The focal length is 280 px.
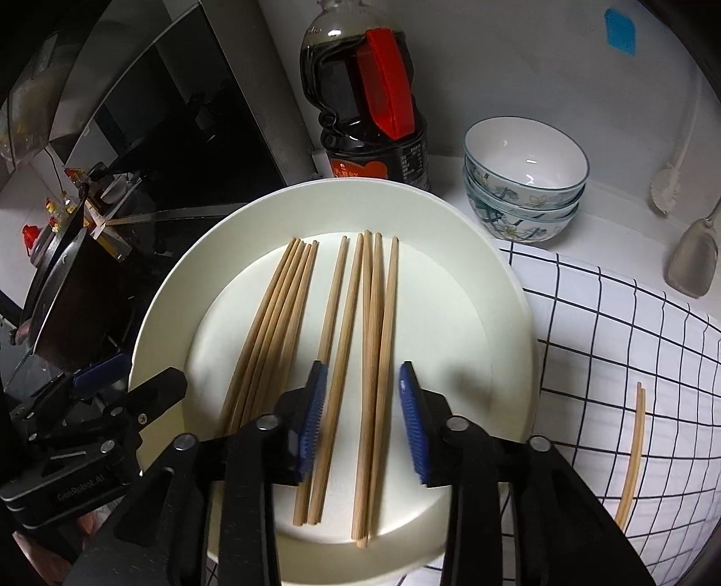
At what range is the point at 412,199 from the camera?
193 mm

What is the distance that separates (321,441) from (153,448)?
133mm

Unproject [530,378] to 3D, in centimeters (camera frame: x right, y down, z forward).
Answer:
(8.1, 3.4, 11.3)

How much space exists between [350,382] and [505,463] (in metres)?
0.132

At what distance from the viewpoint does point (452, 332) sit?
189 millimetres

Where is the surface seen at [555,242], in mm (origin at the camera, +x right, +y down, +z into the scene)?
(202, -68, 233)

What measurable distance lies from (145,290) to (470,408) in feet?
1.311

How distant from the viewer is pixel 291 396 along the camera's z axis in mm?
92

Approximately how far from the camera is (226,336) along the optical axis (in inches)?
9.01

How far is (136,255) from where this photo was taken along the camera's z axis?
0.320 metres

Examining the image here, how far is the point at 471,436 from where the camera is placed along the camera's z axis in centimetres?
7.1

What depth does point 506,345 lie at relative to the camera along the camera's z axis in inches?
5.79

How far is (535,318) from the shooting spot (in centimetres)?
19.7

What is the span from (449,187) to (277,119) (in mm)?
216

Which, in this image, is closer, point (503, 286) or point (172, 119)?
point (503, 286)

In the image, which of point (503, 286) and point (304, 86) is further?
point (304, 86)

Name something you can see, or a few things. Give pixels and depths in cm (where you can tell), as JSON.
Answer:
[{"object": "soy sauce bottle", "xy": [370, 108], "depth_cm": 18.2}, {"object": "black-checked white cloth", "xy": [631, 338]}, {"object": "metal spoon", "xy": [692, 262]}, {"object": "white plate", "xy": [496, 289], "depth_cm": 15.6}]
